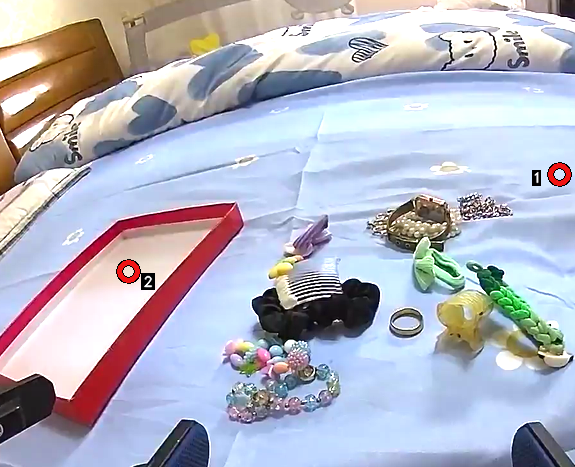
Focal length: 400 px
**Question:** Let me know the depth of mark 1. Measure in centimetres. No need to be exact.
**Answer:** 39 cm.

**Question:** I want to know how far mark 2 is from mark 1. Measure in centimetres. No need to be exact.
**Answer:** 53 cm.

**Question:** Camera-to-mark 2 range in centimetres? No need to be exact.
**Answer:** 44 cm.

